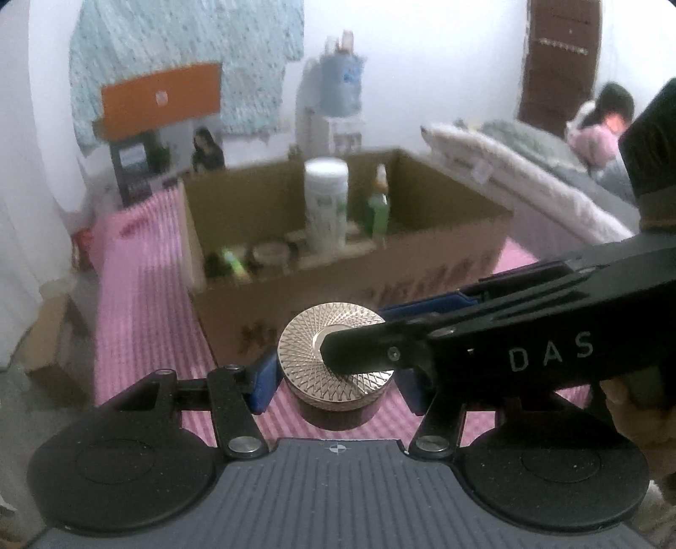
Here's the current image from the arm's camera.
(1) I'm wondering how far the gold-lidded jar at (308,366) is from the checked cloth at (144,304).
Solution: 28.6 centimeters
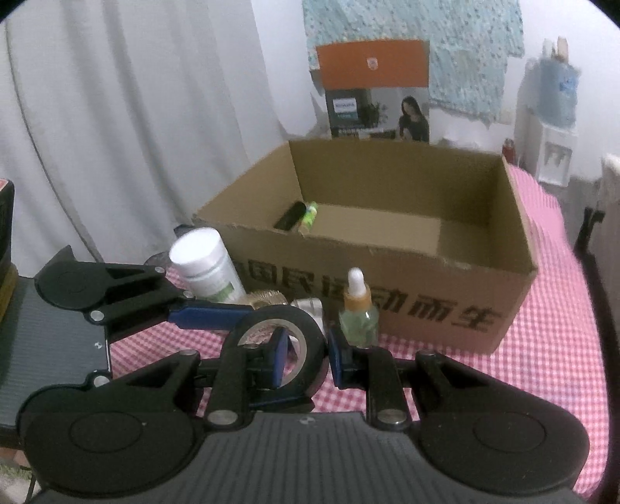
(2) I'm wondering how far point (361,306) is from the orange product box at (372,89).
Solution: 111.6 centimeters
